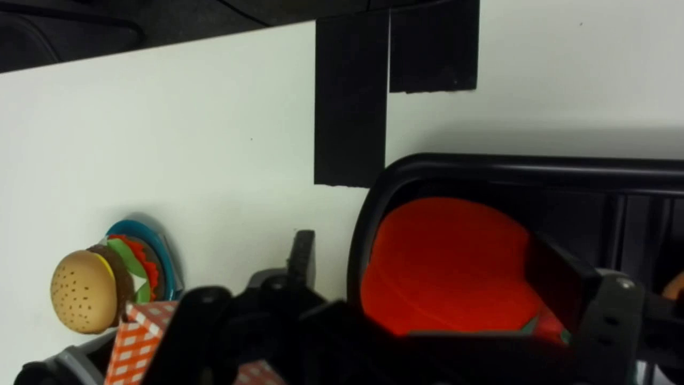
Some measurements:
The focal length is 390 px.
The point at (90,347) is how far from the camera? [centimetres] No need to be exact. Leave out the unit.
30
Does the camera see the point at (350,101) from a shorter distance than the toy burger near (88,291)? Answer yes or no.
yes
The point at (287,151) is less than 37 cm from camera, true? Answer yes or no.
yes
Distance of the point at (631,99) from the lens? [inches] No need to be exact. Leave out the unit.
7
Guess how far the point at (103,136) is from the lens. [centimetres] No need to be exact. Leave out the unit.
35
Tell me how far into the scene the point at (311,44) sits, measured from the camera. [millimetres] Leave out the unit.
251
